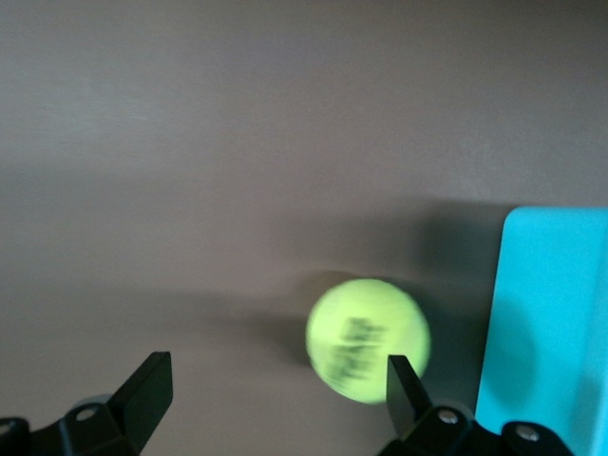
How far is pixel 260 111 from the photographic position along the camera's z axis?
231mm

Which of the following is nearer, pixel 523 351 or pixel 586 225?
pixel 586 225

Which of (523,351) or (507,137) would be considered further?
(507,137)

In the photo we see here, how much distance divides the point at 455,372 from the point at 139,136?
0.860 feet

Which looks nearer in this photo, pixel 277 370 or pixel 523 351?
pixel 523 351

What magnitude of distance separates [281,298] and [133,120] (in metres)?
0.147

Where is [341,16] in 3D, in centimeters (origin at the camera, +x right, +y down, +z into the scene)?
(2.2, -13.1, 22.4)

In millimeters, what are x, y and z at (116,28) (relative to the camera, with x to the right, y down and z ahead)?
(-114, -121, 219)

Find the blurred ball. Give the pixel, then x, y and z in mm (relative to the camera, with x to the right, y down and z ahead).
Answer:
[370, 340], at (35, 61, 203)

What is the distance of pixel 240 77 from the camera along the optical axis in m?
0.227

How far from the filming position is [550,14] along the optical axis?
229 mm

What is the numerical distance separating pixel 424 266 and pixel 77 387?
24.4 cm

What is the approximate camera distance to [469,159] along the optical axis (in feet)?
0.783

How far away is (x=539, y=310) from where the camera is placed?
0.648 ft

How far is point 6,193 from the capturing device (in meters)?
0.228

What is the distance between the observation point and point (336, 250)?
0.244 m

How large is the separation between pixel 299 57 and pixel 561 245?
0.182m

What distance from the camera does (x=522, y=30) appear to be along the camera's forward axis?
22.9 centimetres
